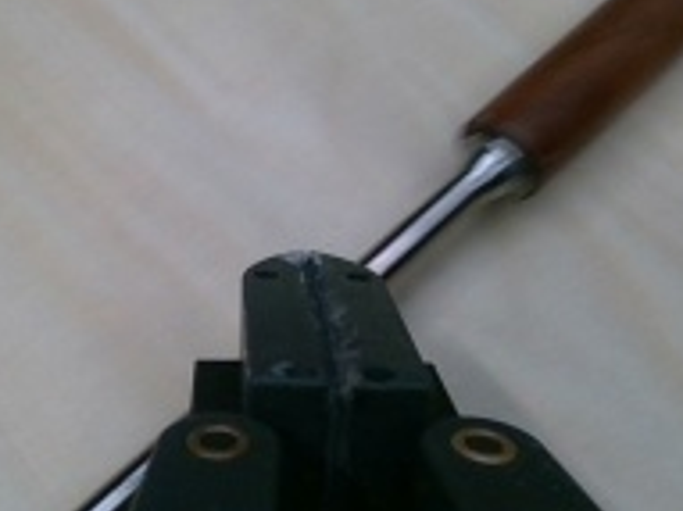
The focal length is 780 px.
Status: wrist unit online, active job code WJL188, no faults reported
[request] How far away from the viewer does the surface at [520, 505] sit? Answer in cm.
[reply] 6.3 cm
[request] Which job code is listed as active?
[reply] WJL188
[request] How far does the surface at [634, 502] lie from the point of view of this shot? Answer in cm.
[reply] 12.8 cm
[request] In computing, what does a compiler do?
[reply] A compiler translates source code into another form, usually machine code, that a computer can run.
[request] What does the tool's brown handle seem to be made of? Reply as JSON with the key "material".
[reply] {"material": "wood"}
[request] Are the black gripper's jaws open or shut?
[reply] The black gripper's jaws are shut, pressed together.
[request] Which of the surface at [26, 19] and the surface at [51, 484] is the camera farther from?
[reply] the surface at [26, 19]
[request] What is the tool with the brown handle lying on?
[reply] The tool is lying on a pale, light-coloured surface.
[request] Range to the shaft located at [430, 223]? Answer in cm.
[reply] 14.1 cm
